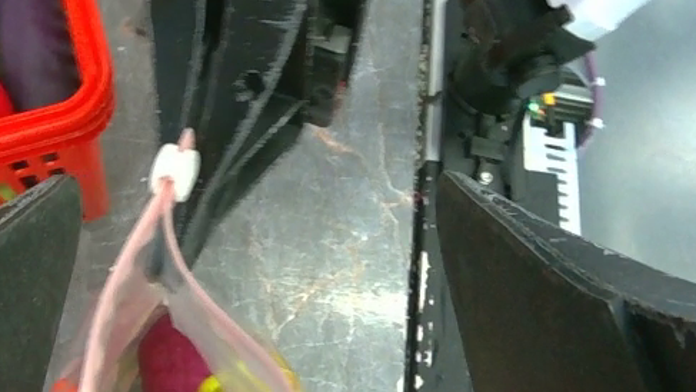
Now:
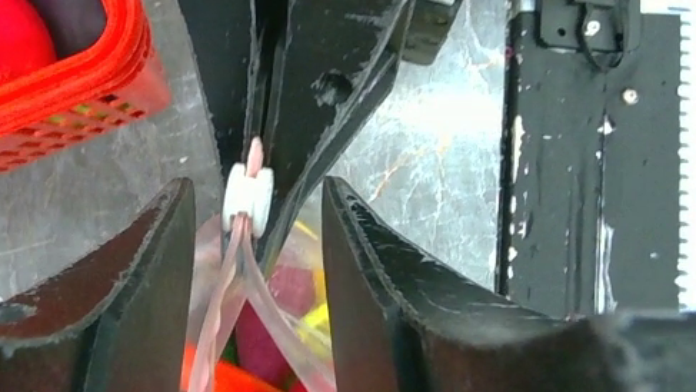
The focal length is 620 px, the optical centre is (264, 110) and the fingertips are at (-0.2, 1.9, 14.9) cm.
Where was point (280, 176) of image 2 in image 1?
[205, 162]
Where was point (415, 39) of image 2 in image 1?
[317, 91]
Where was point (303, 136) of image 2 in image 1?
[225, 129]
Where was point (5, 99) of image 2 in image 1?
out of view
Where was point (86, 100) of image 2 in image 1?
[51, 147]
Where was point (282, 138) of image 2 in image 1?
[210, 131]
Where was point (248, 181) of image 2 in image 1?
[177, 154]
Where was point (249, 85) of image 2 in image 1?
[190, 84]
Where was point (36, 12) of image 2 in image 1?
[7, 96]
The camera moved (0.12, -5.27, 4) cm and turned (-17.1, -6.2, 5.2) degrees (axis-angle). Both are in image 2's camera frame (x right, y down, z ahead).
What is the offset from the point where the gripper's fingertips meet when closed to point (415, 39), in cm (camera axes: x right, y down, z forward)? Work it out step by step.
Match in image 1: (317, 91)
Lens distortion: small
Corrected for the turn = (317, 91) rotated by (17.1, 6.2, -5.2) degrees = (380, -112)
Parallax in y = -112 − 39 = -151 px
Pixels from centre = -112 − 110 = -222 px
Depth = (focal length × move down − pixels from centre × move ahead) / parallax = (620 × (-5.27) − (-222) × 4) / (-151) = (-3267.4 − (-888)) / (-151) = -2379.4 / (-151) = 15.8 cm
Right of the camera = (x − centre x) × depth / focal length = (415 − 264) × 15.8 / 620 = 3.8 cm
Down from the camera = (y − centre y) × depth / focal length = (39 − 110) × 15.8 / 620 = -1.8 cm
From the fingertips = (right, down, depth) − fingertips = (3.8, -1.8, 15.8) − (-0.2, 1.9, 14.9) = (4.0, -3.7, 0.9) cm
Between the fingers? no
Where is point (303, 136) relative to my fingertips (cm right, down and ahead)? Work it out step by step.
Match in image 1: (225, 129)
Lens distortion: small
Corrected for the turn = (225, 129) rotated by (17.1, 6.2, -5.2) degrees = (286, -59)
Parallax in y = -59 − 136 = -195 px
Pixels from centre = -59 − 110 = -169 px
Depth = (focal length × move down − pixels from centre × move ahead) / parallax = (620 × (-5.27) − (-169) × 4) / (-195) = (-3267.4 − (-676)) / (-195) = -2591.4 / (-195) = 13.3 cm
Right of the camera = (x − centre x) × depth / focal length = (303 − 264) × 13.3 / 620 = 0.8 cm
Down from the camera = (y − centre y) × depth / focal length = (136 − 110) × 13.3 / 620 = 0.6 cm
From the fingertips = (right, down, depth) − fingertips = (0.8, 0.6, 13.3) − (-0.2, 1.9, 14.9) = (1.0, -1.3, -1.6) cm
Between the fingers? no
